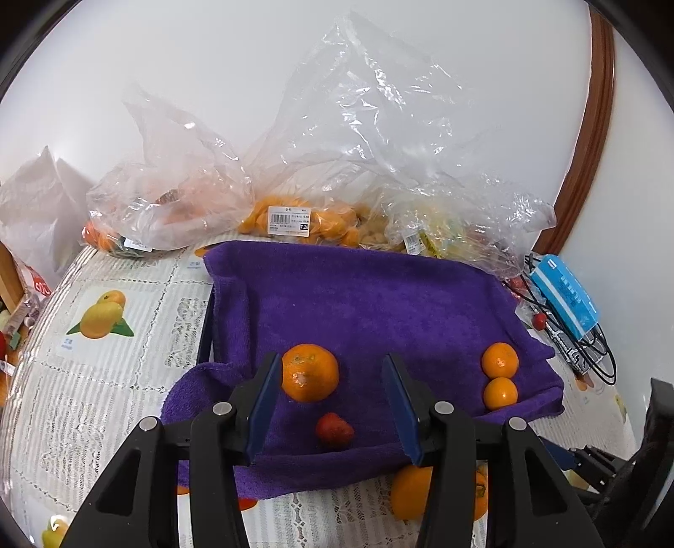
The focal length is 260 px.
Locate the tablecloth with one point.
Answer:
(105, 337)

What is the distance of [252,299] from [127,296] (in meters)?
0.140

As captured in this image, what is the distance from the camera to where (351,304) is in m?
0.261

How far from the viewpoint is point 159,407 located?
14.4cm

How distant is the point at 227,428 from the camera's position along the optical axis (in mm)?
69

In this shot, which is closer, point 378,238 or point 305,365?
point 305,365

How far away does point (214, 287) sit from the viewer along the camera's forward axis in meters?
0.190

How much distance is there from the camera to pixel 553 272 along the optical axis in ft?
1.054

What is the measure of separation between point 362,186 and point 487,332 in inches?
9.18

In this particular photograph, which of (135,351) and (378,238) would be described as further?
(378,238)

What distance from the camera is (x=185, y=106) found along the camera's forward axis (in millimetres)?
270

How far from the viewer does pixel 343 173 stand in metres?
0.263

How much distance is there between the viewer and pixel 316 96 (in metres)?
0.165

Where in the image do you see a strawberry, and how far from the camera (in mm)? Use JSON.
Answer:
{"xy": [334, 429], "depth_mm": 145}

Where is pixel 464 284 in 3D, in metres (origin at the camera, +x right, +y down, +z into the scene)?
(0.175, -0.010, 0.313)

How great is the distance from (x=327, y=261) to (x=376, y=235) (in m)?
0.082

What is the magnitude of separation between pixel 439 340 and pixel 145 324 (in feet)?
0.939

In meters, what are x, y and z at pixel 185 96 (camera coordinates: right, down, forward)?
(-0.221, -0.293, 0.258)

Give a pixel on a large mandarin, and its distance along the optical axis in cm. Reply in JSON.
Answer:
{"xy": [310, 378], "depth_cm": 16.1}

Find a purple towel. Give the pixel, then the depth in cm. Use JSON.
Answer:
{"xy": [358, 295], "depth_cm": 27.4}

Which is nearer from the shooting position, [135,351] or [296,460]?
[296,460]
